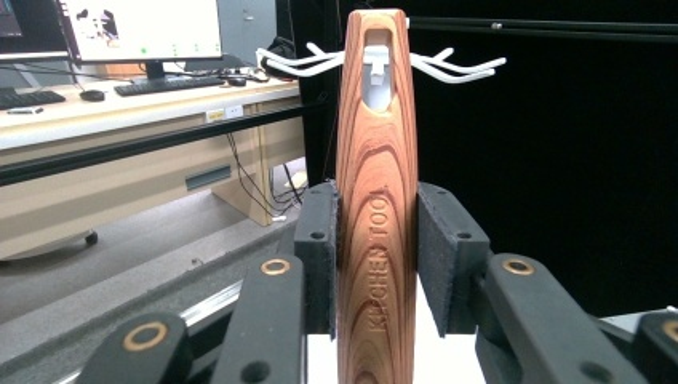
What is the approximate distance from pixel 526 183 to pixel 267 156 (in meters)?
1.140

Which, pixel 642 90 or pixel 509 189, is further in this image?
pixel 509 189

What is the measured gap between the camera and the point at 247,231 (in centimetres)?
182.2

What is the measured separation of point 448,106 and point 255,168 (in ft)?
3.118

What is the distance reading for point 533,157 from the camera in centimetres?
104.6

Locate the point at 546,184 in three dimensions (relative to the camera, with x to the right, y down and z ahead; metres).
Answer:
(0.629, -0.023, 1.050)

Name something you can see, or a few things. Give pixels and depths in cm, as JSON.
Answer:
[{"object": "monitor", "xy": [139, 28], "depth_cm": 145.6}, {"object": "wooden handle", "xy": [376, 199], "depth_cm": 9.6}]

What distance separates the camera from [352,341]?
0.097 m

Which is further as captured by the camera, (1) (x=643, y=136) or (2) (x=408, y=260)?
(1) (x=643, y=136)

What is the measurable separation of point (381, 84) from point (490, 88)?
1097 mm

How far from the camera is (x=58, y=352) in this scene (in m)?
1.176

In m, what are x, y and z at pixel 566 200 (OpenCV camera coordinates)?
(0.677, 0.025, 1.026)

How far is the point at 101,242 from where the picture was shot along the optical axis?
5.617 ft

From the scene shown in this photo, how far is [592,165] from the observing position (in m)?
0.952

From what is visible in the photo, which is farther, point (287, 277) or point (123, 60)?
point (123, 60)

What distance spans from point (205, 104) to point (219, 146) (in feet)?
0.682

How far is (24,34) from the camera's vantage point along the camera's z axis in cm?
124.8

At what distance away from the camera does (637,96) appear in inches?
32.99
